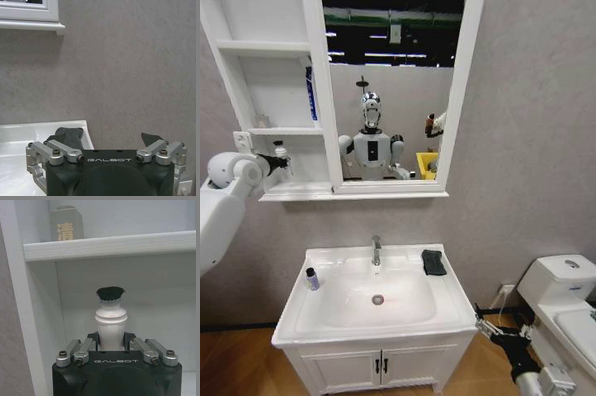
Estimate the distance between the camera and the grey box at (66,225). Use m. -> 0.174
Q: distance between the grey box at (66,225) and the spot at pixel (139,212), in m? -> 0.100
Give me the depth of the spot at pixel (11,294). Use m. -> 0.270
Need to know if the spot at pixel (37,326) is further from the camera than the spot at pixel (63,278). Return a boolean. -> false
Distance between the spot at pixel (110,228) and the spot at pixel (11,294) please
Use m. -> 0.191
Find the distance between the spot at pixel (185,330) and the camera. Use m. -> 0.235
